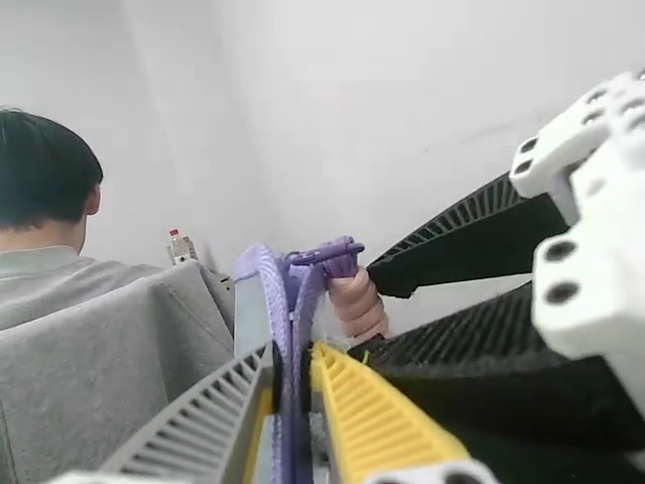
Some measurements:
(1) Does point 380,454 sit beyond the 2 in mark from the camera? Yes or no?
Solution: Yes.
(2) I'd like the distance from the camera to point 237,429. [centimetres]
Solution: 9.0 cm.
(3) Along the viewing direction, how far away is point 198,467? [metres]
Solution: 0.079 m.
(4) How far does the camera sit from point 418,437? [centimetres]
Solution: 8.6 cm.
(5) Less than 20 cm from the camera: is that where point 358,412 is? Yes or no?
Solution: Yes.
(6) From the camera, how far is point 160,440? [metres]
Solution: 0.086 m.
